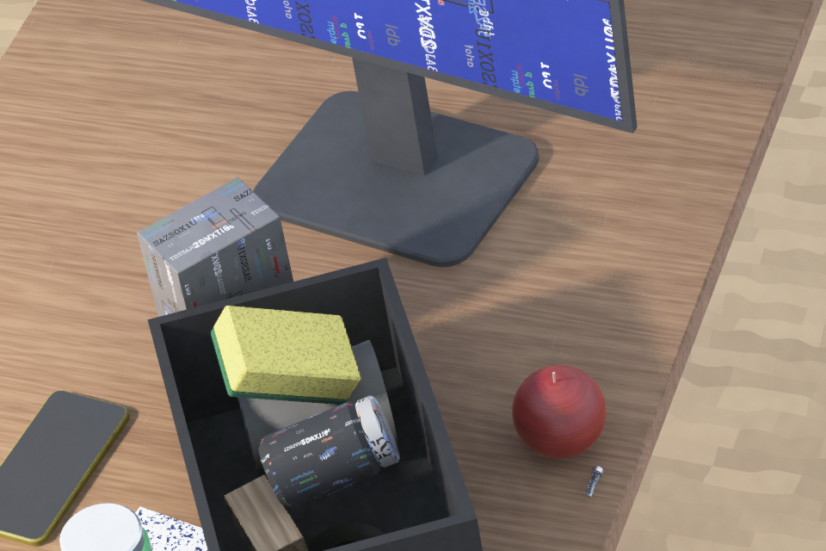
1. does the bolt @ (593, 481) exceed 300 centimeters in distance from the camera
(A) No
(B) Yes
(A)
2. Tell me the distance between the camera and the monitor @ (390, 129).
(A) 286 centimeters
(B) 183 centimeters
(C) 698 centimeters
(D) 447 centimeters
(A)
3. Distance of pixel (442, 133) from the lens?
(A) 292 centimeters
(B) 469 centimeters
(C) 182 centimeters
(A)
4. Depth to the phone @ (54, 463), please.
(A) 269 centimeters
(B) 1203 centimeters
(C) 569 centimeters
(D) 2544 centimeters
(A)
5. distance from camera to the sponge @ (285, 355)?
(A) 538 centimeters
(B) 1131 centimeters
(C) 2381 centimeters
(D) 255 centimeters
(D)
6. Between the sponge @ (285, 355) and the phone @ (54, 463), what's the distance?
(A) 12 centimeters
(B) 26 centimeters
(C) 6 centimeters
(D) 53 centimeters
(B)
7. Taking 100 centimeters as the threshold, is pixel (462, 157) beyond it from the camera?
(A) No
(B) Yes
(B)
